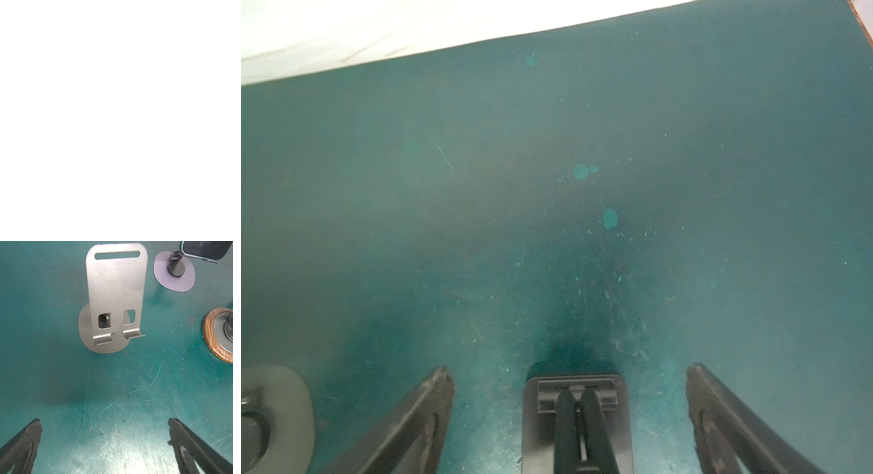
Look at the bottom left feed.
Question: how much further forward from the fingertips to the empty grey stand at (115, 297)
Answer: About 3.1 in, forward only.

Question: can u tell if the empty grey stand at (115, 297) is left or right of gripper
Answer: right

